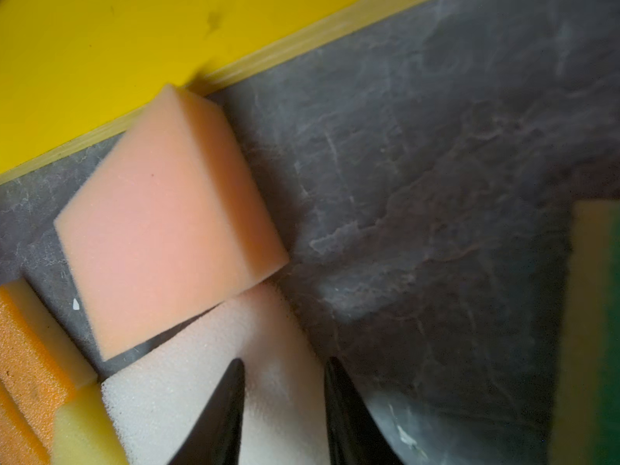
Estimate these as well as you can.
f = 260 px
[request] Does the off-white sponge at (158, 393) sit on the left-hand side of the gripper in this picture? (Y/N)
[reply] Y
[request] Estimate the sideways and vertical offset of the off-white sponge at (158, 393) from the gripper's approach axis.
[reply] 0.053 m to the left, 0.026 m down
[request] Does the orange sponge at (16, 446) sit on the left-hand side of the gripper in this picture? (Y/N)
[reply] Y
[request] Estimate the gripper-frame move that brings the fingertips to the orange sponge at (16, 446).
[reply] 0.224 m to the left, 0.170 m down, 0.060 m forward
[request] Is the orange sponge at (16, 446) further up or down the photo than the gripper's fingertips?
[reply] down
